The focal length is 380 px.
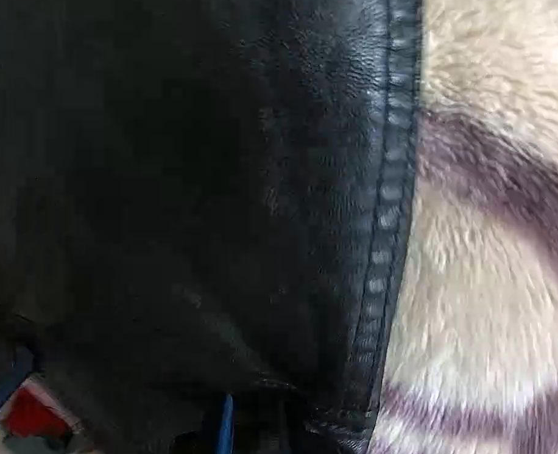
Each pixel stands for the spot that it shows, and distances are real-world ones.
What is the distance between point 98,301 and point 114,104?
0.219 feet

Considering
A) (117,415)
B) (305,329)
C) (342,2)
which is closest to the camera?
(342,2)

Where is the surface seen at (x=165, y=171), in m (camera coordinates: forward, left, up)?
(0.093, 0.028, 0.015)

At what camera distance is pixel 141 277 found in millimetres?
106

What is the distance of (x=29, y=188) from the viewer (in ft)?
0.372

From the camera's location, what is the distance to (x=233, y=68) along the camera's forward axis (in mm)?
79

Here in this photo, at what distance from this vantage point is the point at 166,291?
0.105 m

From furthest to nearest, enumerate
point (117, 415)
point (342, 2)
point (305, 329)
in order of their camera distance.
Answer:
point (117, 415) → point (305, 329) → point (342, 2)

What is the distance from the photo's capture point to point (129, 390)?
128mm

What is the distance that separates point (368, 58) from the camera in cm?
7.0

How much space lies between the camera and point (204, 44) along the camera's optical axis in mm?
79

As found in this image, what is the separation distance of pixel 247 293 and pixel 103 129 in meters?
0.061

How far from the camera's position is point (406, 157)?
76mm

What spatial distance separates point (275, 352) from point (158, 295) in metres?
0.039

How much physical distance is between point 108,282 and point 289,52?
88 mm

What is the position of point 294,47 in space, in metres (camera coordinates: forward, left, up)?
(0.073, -0.004, 0.038)

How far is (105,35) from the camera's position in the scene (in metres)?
0.086

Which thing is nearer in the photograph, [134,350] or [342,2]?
[342,2]

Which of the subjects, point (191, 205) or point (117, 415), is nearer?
point (191, 205)

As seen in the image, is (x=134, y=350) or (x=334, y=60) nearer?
(x=334, y=60)

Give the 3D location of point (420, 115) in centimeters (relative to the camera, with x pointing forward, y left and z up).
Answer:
(8.0, -3.2, 2.7)

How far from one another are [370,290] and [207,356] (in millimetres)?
53

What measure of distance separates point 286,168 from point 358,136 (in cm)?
1.7
